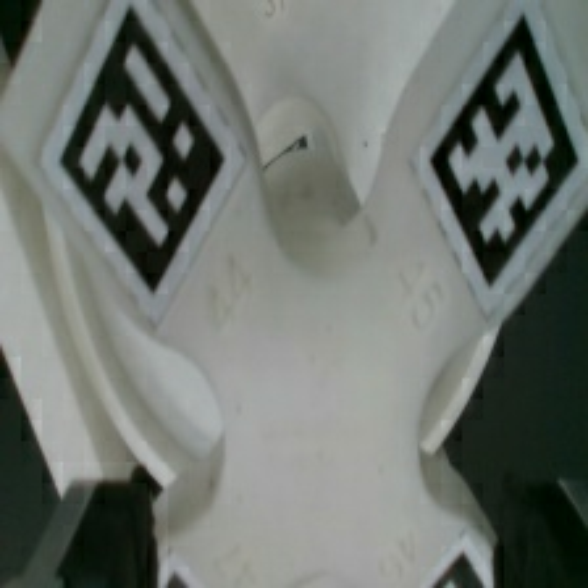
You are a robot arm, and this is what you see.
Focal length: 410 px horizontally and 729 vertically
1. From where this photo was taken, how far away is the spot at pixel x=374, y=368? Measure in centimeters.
The estimated depth of the spot at pixel x=374, y=368 from the camera is 8.2 cm.
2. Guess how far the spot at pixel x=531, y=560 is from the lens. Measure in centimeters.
The picture puts the spot at pixel x=531, y=560 at a depth of 7.4 cm.
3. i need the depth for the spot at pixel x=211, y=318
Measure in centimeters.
Measured from the camera, the spot at pixel x=211, y=318 is 7.7 cm away.
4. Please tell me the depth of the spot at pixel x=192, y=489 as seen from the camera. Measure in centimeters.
The distance between the lens and the spot at pixel x=192, y=489 is 9.3 cm.
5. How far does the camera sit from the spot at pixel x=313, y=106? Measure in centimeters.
The spot at pixel x=313, y=106 lies at roughly 17.8 cm from the camera.
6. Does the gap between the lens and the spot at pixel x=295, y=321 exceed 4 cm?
Yes.
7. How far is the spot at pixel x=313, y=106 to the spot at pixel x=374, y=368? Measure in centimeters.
The distance of the spot at pixel x=313, y=106 from the spot at pixel x=374, y=368 is about 11.0 cm.
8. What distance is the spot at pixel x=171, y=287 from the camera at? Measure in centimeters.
The distance between the lens and the spot at pixel x=171, y=287 is 7.5 cm.
